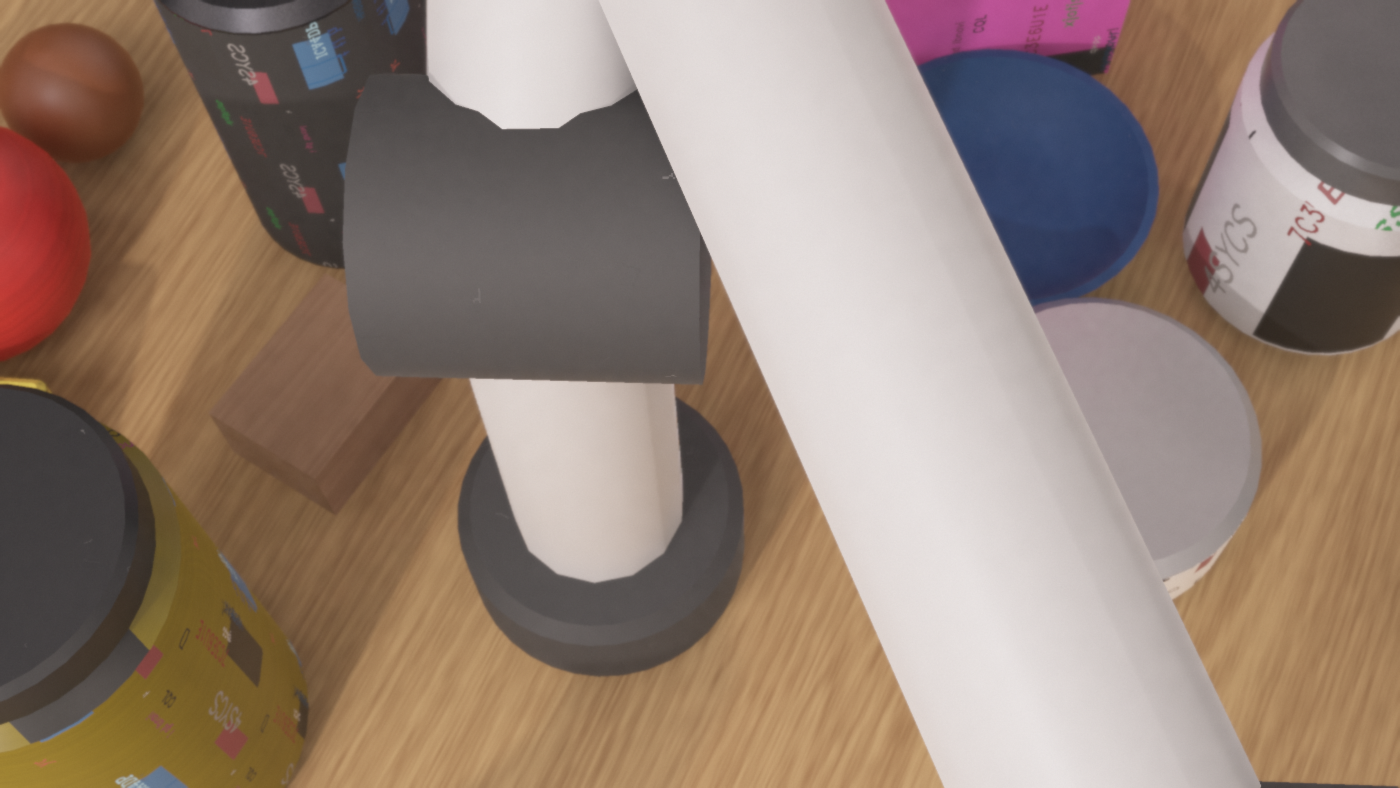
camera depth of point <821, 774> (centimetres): 45
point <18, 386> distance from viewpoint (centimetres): 35
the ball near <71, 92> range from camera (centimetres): 51
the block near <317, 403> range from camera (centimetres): 47
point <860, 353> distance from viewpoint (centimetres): 26
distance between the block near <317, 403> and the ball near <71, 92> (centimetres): 13
